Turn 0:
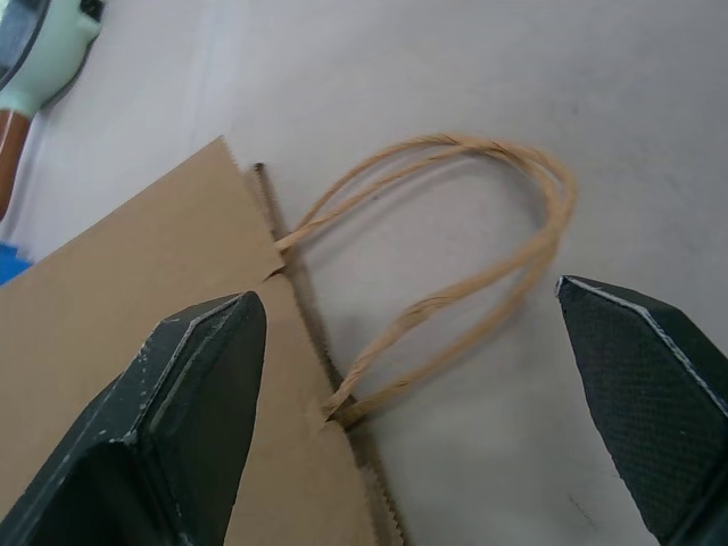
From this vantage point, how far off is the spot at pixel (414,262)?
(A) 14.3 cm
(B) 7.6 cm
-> (A)
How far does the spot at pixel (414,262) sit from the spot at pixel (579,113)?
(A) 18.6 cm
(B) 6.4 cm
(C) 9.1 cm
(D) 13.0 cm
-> (B)
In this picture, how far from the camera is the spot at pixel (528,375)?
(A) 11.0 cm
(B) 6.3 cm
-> (A)
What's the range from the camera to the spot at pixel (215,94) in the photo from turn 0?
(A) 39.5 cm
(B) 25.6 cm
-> (B)
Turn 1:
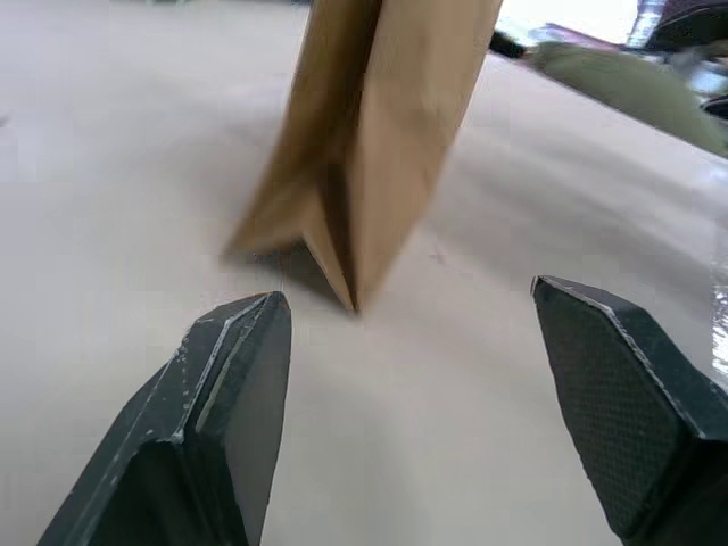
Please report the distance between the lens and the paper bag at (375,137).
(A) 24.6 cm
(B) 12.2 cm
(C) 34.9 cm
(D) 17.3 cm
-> (D)
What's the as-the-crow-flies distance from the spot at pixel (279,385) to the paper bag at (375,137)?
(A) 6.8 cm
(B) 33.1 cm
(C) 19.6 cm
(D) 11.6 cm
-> (D)
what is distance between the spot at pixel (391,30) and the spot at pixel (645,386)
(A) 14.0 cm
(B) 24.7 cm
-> (A)
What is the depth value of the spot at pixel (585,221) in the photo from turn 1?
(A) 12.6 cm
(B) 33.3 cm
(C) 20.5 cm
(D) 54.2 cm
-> (B)
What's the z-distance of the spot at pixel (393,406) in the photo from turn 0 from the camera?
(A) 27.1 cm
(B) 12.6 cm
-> (B)
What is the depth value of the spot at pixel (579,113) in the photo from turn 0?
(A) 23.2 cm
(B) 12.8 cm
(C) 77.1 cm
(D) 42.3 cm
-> (B)
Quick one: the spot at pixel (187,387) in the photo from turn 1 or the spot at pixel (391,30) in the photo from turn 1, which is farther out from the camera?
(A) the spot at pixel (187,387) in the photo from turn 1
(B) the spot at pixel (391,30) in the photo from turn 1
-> (B)
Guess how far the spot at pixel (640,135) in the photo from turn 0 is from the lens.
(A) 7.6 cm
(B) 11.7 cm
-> (B)
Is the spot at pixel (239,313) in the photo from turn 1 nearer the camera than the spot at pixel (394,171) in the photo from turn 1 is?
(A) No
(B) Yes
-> (B)
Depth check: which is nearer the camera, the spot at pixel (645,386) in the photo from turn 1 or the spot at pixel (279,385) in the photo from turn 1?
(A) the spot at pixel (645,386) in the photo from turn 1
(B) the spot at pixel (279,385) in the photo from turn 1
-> (A)
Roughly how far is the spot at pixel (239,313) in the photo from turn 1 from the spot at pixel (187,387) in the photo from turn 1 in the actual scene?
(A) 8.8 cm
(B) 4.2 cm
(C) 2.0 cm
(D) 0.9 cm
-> (C)
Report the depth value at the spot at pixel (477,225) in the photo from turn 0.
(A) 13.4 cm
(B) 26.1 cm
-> (A)
